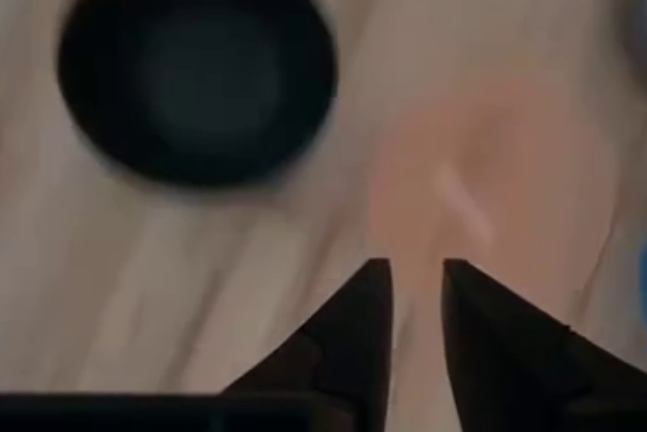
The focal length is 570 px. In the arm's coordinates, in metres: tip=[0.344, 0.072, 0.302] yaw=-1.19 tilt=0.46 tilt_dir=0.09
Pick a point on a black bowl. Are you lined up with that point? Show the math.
Black bowl: at (200, 65)
Where the gripper would land: (328, 257)
Error right in the image ≈ -0.092 m
Error up in the image ≈ 0.135 m
Image right, in the arm's axes = (cos(yaw), sin(yaw)) = (cos(-1.19), sin(-1.19)) = (0.372, -0.928)
Image up, in the arm's axes = (-sin(yaw), cos(yaw)) = (0.928, 0.372)
Move = error right × image right + error up × image up = -0.092 × (0.372, -0.928) + 0.135 × (0.928, 0.372) = (0.091, 0.136) m
Goal = tip + move = (0.344, 0.072) + (0.091, 0.136) = (0.435, 0.208) m
Distance to move = √(0.091² + 0.136²) = 0.164 m
Lined up (within 0.02 m)? 0.164 ≥ 0.02, so no
